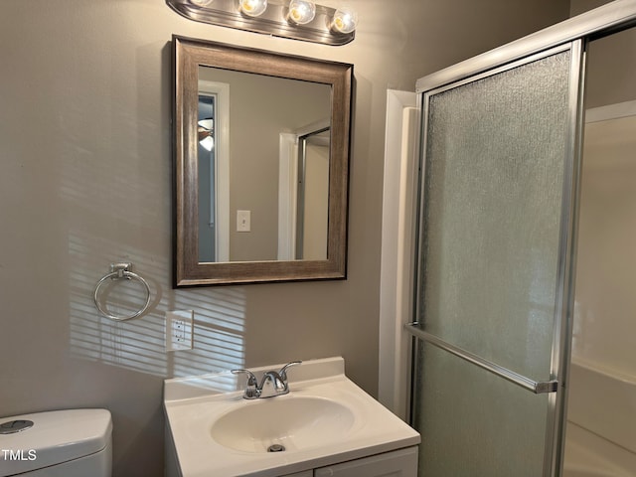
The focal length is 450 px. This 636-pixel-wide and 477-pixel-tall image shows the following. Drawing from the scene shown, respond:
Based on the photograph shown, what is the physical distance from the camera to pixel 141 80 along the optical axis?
4.38ft

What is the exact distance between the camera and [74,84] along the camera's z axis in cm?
127

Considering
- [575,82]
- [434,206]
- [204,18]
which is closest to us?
[575,82]

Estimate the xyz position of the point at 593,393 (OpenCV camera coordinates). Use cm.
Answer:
(121, 68, 199)

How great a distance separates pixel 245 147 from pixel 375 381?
39.7 inches

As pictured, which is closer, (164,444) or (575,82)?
(575,82)

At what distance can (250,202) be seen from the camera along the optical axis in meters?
1.49

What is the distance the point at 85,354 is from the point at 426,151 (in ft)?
4.38

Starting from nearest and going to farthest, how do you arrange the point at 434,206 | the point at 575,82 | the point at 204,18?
the point at 575,82, the point at 204,18, the point at 434,206

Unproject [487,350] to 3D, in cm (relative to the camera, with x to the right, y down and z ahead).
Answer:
(55, 36, 146)

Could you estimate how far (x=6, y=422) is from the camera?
1229 mm

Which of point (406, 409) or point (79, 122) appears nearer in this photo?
point (79, 122)

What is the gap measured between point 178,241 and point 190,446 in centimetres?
58

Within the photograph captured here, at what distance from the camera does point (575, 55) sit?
1.15 metres

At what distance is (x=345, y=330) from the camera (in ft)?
5.52

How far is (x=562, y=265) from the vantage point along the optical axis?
1170 mm

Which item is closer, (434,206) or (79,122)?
(79,122)

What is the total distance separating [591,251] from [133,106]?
1937 mm

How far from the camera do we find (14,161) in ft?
4.04

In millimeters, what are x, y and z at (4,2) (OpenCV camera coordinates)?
(-826, -622, 1189)

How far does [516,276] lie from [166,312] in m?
1.07

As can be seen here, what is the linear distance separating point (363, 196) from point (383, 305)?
43 centimetres

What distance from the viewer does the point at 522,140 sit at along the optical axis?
132 cm
